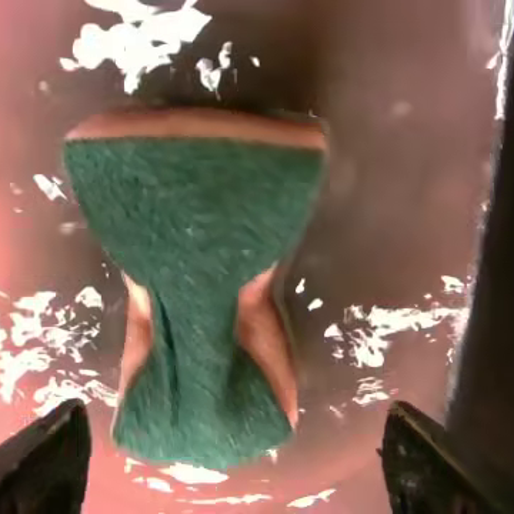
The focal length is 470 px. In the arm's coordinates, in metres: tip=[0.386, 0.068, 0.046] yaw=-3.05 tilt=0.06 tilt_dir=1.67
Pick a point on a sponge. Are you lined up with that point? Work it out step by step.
Sponge: pixel (196, 270)
Where the gripper would land: (234, 365)
Gap right in the picture: about -0.009 m
Gap up in the picture: about 0.026 m
Picture right, in the arm's axes = (cos(yaw), sin(yaw)) = (cos(-3.05), sin(-3.05)) = (-0.996, -0.091)
Picture up, in the arm's axes = (-sin(yaw), cos(yaw)) = (0.091, -0.996)
Move = gap right * picture right + gap up * picture up = -0.009 * (-0.996, -0.091) + 0.026 * (0.091, -0.996) = (0.011, -0.025) m
New position = tip + move = (0.386, 0.068) + (0.011, -0.025) = (0.397, 0.043) m
Length of the move = sqrt(0.011^2 + (-0.025)^2) = 0.027 m
Lined up (within 0.02 m)? 0.027 >= 0.02, so no
